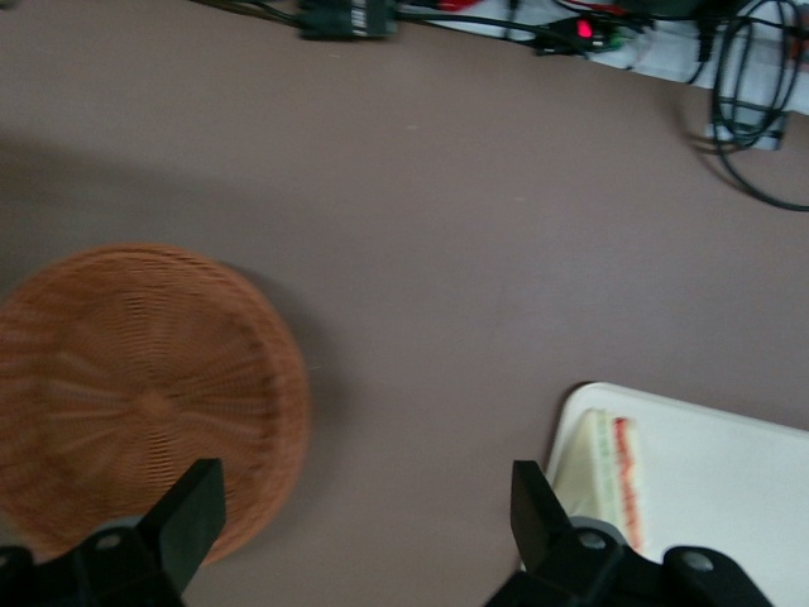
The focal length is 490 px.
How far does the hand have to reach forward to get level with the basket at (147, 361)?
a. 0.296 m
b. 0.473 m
a
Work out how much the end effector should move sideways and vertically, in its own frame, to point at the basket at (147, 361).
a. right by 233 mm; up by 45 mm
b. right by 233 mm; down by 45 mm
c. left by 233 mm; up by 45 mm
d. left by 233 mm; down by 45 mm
d
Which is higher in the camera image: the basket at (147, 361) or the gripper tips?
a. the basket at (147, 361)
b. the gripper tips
a
